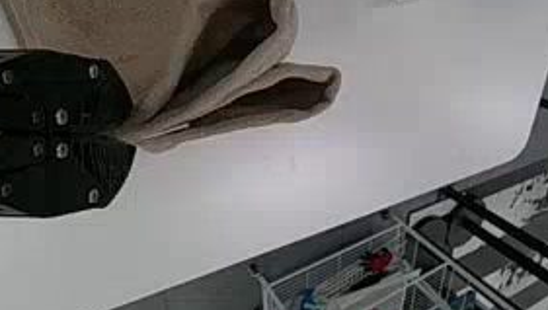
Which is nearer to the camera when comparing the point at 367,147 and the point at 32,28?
the point at 32,28

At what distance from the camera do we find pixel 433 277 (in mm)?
2102

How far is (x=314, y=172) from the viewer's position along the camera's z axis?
498mm

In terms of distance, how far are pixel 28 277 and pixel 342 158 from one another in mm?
343

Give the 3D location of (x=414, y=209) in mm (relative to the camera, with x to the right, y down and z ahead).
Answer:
(681, 264, 2063)

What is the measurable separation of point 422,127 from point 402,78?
0.293ft

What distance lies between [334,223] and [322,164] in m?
0.097

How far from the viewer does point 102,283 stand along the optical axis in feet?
1.389

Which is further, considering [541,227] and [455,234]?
[541,227]

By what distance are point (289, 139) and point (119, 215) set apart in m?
0.187

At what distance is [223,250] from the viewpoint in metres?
0.481

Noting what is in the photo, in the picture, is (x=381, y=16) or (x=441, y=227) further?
(x=441, y=227)

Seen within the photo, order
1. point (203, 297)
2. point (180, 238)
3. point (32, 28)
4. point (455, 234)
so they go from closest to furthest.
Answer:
point (32, 28)
point (180, 238)
point (203, 297)
point (455, 234)

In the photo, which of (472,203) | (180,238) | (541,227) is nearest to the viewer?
(180,238)

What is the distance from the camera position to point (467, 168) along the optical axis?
65.4cm

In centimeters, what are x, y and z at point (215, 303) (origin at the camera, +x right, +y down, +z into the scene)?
(-22.6, 57.1, 166.8)

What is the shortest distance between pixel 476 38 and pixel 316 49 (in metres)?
0.250

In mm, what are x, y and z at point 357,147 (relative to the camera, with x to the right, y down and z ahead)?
(102, -10, 515)

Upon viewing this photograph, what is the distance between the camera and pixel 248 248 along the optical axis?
49.9cm

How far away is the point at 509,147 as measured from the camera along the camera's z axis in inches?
27.12

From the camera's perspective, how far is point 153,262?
0.442 m

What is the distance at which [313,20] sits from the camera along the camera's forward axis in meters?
0.408

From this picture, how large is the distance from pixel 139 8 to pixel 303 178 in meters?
0.263
